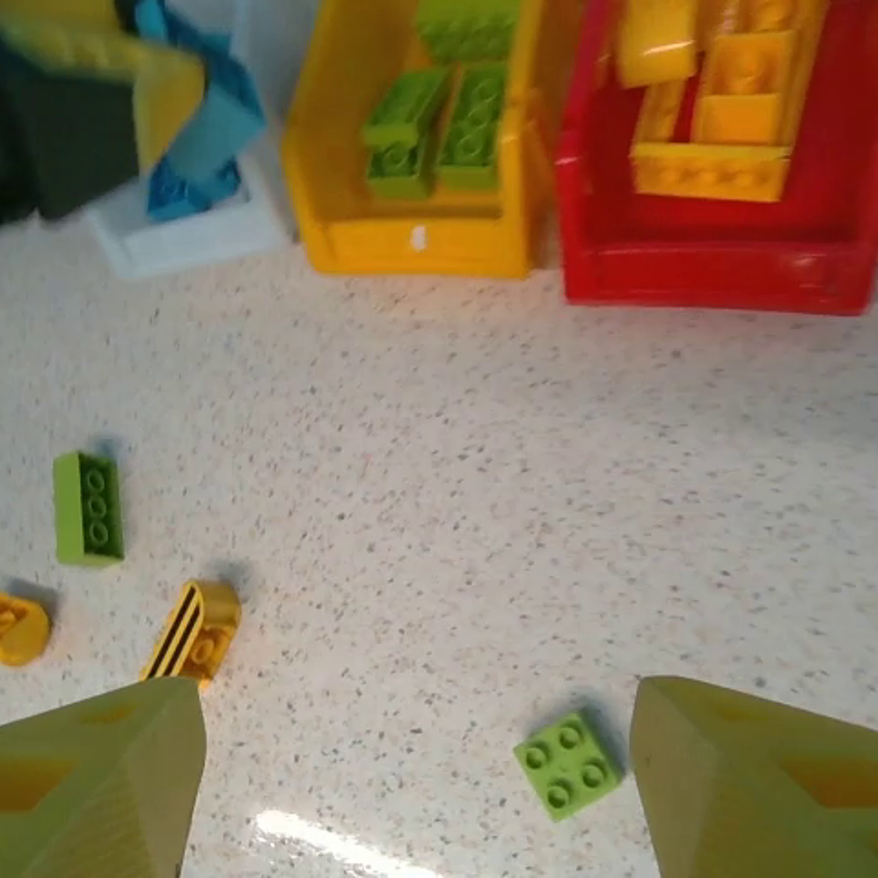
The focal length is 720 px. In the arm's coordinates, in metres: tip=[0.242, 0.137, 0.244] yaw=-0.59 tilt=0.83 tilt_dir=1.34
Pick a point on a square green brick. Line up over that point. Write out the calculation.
Square green brick: at (562, 760)
Where the gripper would land: (619, 679)
Gap right in the image ≈ -0.023 m
Gap up in the image ≈ -0.030 m
Image right, in the arm's axes = (cos(yaw), sin(yaw)) = (cos(-0.59), sin(-0.59)) = (0.831, -0.556)
Image up, in the arm's axes = (-sin(yaw), cos(yaw)) = (0.556, 0.831)
Move = gap right · image right + gap up · image up = -0.023 · (0.831, -0.556) + (-0.030) · (0.556, 0.831) = (-0.036, -0.012) m
Target = tip + move = (0.242, 0.137) + (-0.036, -0.012) = (0.206, 0.125) m
Length of the move = √((-0.036)² + (-0.012)²) = 0.038 m
Lined up before the move (within 0.02 m)? 0.038 ≥ 0.02, so no
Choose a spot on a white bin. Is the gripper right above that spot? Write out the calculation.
White bin: at (253, 220)
Where the gripper would land: (619, 679)
Gap right in the image ≈ -0.165 m
Gap up in the image ≈ 0.240 m
Image right, in the arm's axes = (cos(yaw), sin(yaw)) = (cos(-0.59), sin(-0.59)) = (0.831, -0.556)
Image up, in the arm's axes = (-sin(yaw), cos(yaw)) = (0.556, 0.831)
Move = gap right · image right + gap up · image up = -0.165 · (0.831, -0.556) + 0.240 · (0.556, 0.831) = (-0.004, 0.291) m
Target = tip + move = (0.242, 0.137) + (-0.004, 0.291) = (0.238, 0.428) m
Length of the move = √((-0.004)² + 0.291²) = 0.291 m
Lined up (within 0.02 m)? 0.291 ≥ 0.02, so no
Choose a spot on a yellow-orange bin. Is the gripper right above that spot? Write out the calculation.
Yellow-orange bin: at (355, 233)
Where the gripper would land: (619, 679)
Gap right in the image ≈ -0.104 m
Gap up in the image ≈ 0.216 m
Image right, in the arm's axes = (cos(yaw), sin(yaw)) = (cos(-0.59), sin(-0.59)) = (0.831, -0.556)
Image up, in the arm's axes = (-sin(yaw), cos(yaw)) = (0.556, 0.831)
Move = gap right · image right + gap up · image up = -0.104 · (0.831, -0.556) + 0.216 · (0.556, 0.831) = (0.034, 0.237) m
Target = tip + move = (0.242, 0.137) + (0.034, 0.237) = (0.276, 0.374) m
Length of the move = √(0.034² + 0.237²) = 0.239 m
Lined up (within 0.02 m)? 0.239 ≥ 0.02, so no
